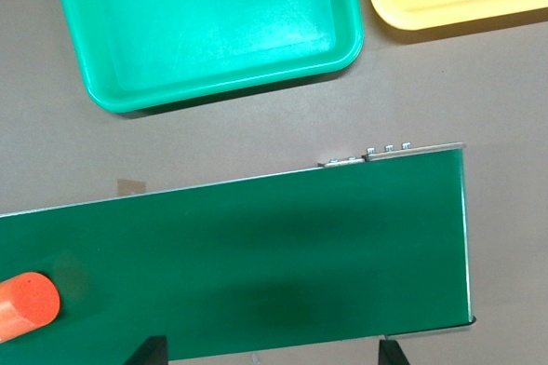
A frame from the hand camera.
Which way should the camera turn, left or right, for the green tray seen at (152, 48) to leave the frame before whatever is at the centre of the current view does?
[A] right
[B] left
A

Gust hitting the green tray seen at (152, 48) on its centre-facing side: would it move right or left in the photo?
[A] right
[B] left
B

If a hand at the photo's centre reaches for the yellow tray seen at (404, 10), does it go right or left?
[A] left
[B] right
B

